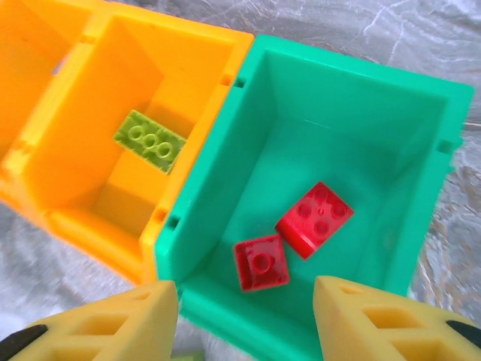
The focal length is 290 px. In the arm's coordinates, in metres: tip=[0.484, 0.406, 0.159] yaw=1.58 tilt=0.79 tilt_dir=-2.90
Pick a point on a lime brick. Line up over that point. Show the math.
Lime brick: at (149, 141)
Going straight down, the gripper lands at: (282, 283)
Gap right in the picture ≈ -0.104 m
Gap up in the picture ≈ 0.115 m
Picture right, in the arm's axes = (cos(yaw), sin(yaw)) = (cos(1.58), sin(1.58)) = (-0.009, 1.000)
Picture up, in the arm's axes = (-sin(yaw), cos(yaw)) = (-1.000, -0.009)
Move = gap right × picture right + gap up × picture up = -0.104 × (-0.009, 1.000) + 0.115 × (-1.000, -0.009) = (-0.114, -0.105) m
Target = tip + move = (0.484, 0.406) + (-0.114, -0.105) = (0.370, 0.301) m
Length of the move = √((-0.114)² + (-0.105)²) = 0.155 m
Lined up already (within 0.02 m)? 0.155 ≥ 0.02, so no
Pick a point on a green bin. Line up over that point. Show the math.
Green bin: at (352, 128)
Going straight down, the gripper lands at: (282, 283)
Gap right in the picture ≈ 0.056 m
Gap up in the picture ≈ 0.101 m
Picture right, in the arm's axes = (cos(yaw), sin(yaw)) = (cos(1.58), sin(1.58)) = (-0.009, 1.000)
Picture up, in the arm's axes = (-sin(yaw), cos(yaw)) = (-1.000, -0.009)
Move = gap right × picture right + gap up × picture up = 0.056 × (-0.009, 1.000) + 0.101 × (-1.000, -0.009) = (-0.102, 0.055) m
Target = tip + move = (0.484, 0.406) + (-0.102, 0.055) = (0.382, 0.461) m
Length of the move = √((-0.102)² + 0.055²) = 0.116 m
Lined up already (within 0.02 m)? 0.116 ≥ 0.02, so no
